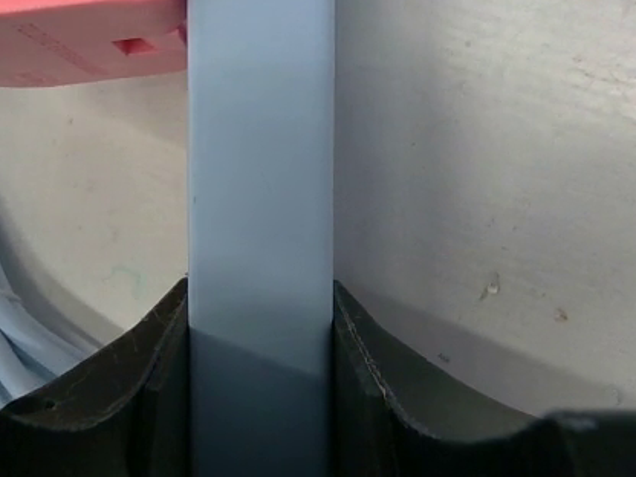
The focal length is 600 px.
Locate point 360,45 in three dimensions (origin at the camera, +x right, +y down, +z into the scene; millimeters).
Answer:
(10, -46, 142)

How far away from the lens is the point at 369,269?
0.481 ft

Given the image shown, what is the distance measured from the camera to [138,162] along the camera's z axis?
175mm

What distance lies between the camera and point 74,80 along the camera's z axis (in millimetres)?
140

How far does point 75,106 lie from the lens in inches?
7.25

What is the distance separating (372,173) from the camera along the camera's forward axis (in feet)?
0.47

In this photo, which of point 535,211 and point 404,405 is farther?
point 535,211

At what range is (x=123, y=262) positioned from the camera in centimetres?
18.1

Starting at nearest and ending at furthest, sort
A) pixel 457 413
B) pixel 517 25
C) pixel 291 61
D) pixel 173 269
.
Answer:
pixel 457 413
pixel 291 61
pixel 517 25
pixel 173 269

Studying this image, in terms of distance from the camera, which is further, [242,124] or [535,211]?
[535,211]

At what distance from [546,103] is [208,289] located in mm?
78

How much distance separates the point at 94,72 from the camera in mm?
136

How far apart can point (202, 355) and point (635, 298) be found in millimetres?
85

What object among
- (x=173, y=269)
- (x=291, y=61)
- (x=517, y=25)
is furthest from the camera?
(x=173, y=269)

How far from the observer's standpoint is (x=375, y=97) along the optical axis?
142 millimetres

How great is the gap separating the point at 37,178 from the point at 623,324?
17.4 centimetres

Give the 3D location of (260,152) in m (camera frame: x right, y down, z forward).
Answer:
(-0.010, -0.015, 0.107)

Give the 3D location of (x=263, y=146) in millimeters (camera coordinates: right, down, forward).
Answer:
(-10, -17, 107)

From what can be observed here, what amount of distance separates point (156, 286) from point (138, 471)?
10.5cm

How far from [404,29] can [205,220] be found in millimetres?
67

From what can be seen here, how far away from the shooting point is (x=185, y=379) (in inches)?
4.40

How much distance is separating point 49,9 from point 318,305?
0.07 metres

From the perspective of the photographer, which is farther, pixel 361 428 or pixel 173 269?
pixel 173 269
